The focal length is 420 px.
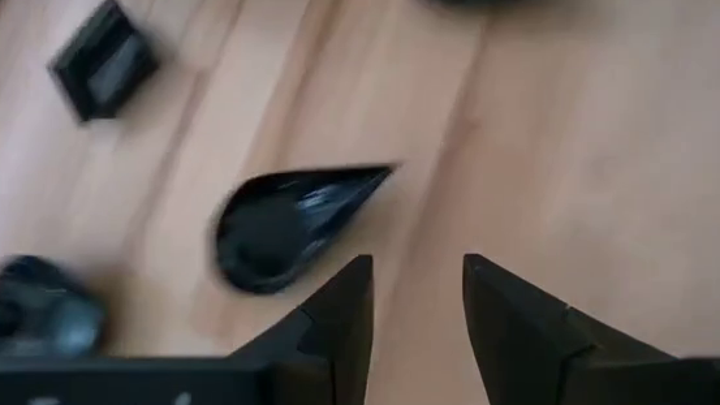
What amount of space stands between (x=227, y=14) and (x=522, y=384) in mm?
239

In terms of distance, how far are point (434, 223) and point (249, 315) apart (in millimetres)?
94

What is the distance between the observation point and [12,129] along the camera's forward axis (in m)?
0.294

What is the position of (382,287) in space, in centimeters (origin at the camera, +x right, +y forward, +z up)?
(0.9, 17.2, -3.4)

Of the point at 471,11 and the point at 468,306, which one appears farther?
the point at 471,11

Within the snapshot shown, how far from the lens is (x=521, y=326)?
2.64 inches

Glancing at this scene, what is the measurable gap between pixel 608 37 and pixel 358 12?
110 mm

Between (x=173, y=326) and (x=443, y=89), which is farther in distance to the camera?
(x=173, y=326)

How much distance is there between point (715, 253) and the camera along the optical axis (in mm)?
130

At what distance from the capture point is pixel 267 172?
0.205 meters

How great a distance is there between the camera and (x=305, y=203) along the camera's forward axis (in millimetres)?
178

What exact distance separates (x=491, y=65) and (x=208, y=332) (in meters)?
0.174

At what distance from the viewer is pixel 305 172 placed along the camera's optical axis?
0.176 meters

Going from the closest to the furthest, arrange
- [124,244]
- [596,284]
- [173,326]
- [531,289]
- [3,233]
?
[531,289] → [596,284] → [173,326] → [124,244] → [3,233]

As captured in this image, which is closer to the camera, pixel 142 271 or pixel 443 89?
pixel 443 89

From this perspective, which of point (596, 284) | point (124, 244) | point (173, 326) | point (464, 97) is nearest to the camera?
point (596, 284)

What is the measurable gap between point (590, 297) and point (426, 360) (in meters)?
0.063

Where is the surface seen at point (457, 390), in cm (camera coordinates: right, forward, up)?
(3.6, 15.3, -6.9)

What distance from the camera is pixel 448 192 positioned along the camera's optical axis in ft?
0.553

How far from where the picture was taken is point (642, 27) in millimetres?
151

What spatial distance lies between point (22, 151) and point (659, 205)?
35.6 centimetres

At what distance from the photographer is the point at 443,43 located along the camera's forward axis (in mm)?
182

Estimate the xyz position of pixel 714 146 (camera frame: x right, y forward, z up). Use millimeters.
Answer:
(120, 135, 19)
